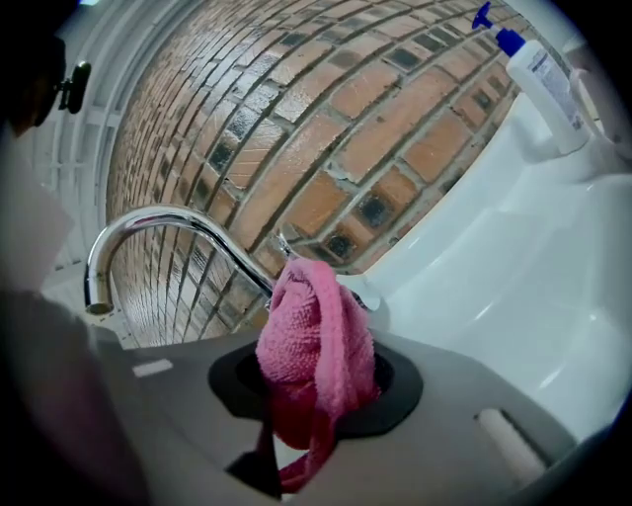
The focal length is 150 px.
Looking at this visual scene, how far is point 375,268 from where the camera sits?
0.183 meters

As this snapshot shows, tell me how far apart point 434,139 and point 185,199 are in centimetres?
43.7

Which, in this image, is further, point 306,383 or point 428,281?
point 428,281

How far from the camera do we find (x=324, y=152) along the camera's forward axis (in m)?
0.169

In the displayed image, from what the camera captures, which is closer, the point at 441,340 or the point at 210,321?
the point at 441,340

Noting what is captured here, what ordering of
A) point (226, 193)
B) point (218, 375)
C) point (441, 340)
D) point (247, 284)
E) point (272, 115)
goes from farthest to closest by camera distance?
point (247, 284)
point (226, 193)
point (272, 115)
point (441, 340)
point (218, 375)

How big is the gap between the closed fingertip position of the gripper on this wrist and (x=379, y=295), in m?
0.100

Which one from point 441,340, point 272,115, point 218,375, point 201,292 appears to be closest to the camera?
point 218,375

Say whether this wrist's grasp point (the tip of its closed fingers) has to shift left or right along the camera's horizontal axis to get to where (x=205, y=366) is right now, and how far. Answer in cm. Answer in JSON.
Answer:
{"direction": "left", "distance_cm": 3.8}

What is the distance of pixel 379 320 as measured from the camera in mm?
148

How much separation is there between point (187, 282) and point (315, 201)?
1.233 ft

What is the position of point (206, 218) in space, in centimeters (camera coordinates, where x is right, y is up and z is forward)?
(-11.9, 3.4, 13.7)

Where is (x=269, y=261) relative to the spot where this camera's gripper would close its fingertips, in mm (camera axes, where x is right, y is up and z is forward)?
(-68, 36, 119)

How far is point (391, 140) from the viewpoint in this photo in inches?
5.77

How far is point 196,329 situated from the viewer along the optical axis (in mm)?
358

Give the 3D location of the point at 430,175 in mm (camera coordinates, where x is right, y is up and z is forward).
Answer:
(137, 91, 146)

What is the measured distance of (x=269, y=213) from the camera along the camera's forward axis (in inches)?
8.14

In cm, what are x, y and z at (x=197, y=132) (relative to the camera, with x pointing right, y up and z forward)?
(-23.6, 23.2, 20.1)

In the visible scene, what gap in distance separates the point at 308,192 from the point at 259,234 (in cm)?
9.8

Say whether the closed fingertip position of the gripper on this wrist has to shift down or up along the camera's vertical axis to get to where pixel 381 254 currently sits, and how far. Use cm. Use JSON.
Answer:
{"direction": "up", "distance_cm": 4.8}

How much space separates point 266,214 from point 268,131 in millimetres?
123

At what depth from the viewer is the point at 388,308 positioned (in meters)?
0.150

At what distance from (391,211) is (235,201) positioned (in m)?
0.228

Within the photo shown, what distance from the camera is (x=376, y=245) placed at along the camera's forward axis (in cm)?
18.2

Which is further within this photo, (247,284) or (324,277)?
(247,284)

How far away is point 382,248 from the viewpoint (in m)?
0.181
